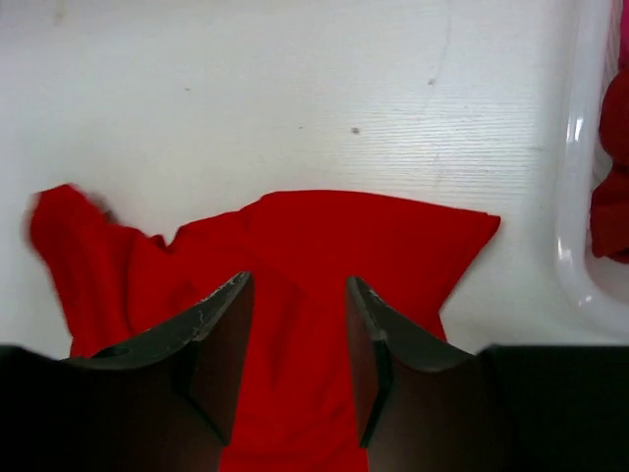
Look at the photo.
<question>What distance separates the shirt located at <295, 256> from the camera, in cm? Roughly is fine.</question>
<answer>36 cm</answer>
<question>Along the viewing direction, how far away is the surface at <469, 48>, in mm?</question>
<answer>295 mm</answer>
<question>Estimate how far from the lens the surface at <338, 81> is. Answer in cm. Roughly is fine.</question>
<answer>34 cm</answer>
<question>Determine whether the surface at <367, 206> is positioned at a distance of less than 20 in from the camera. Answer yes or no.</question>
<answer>yes</answer>
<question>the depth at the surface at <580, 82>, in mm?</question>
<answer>183 mm</answer>
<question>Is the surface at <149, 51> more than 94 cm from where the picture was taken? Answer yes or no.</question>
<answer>no</answer>
